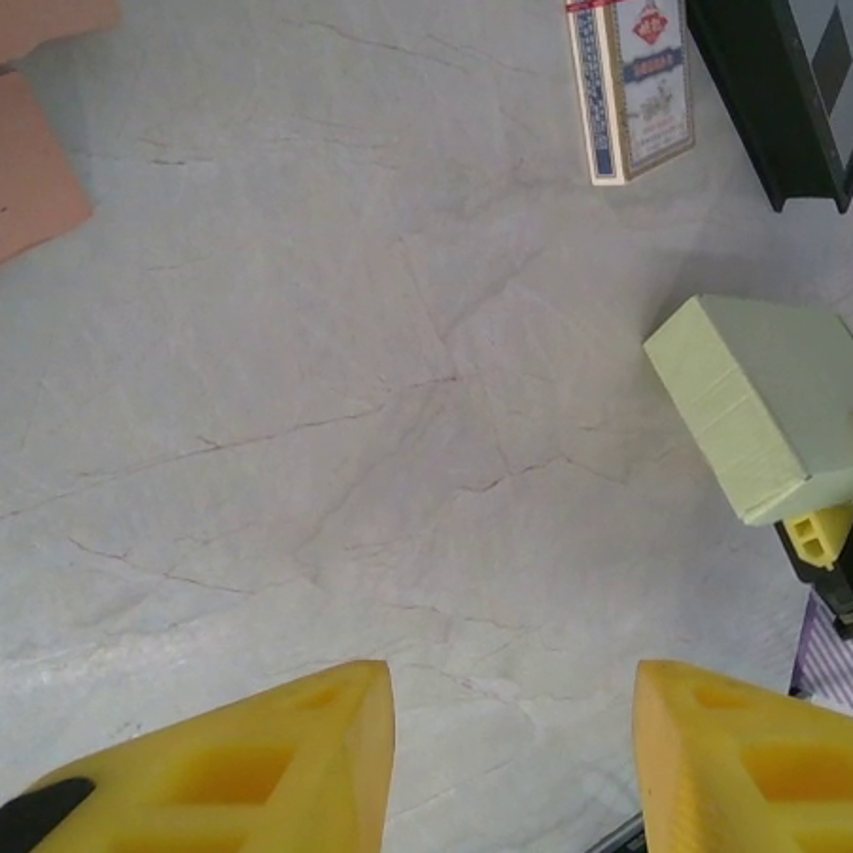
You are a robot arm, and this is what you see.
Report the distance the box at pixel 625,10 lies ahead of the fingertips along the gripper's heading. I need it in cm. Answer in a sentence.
Along the tool axis, the box at pixel 625,10 sits beyond the tool tip by 26.2 centimetres.
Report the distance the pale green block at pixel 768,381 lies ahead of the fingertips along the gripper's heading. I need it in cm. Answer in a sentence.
Along the tool axis, the pale green block at pixel 768,381 sits beyond the tool tip by 25.3 centimetres.
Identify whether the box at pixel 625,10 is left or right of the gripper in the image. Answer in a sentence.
Relative to the end effector, the box at pixel 625,10 falls on the right.
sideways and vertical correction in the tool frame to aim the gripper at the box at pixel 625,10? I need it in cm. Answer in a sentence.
In the tool frame, pointing the fingers straight at the box at pixel 625,10 calls for a shift of 4.6 centimetres to the right and 9.0 centimetres up.
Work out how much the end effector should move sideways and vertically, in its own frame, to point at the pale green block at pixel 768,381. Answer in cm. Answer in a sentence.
The alignment correction needed for the pale green block at pixel 768,381 in the end effector's frame is 12.3 centimetres to the right and 6.4 centimetres down.
